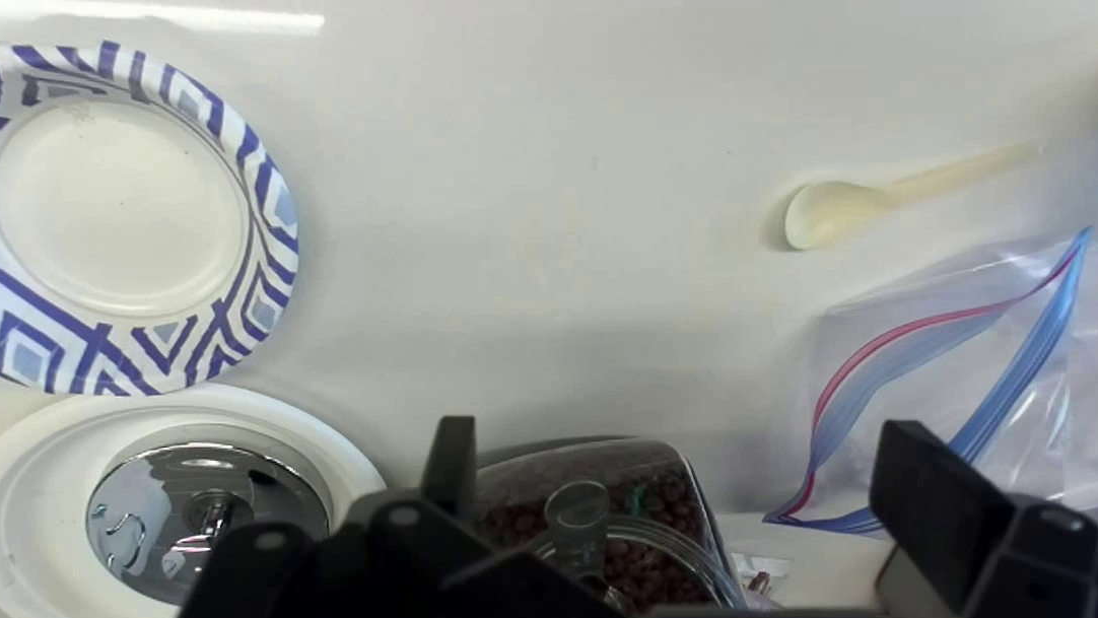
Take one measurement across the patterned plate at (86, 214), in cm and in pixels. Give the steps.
Actual size ≈ 14.5 cm
Edges: (87, 49), (87, 393)
Apparent size = 393 − 49 = 344 px
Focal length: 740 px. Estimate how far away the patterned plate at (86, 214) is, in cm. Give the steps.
Depth = focal length × actual size / apparent size = 740 × 14.5 / 344 = 31.2 cm
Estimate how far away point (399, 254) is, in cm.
36.4
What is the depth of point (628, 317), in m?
0.405
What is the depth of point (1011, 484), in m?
0.379
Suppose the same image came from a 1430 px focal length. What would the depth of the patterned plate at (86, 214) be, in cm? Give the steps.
Depth = focal length × actual size / apparent size = 1430 × 14.5 / 344 = 60.3 cm
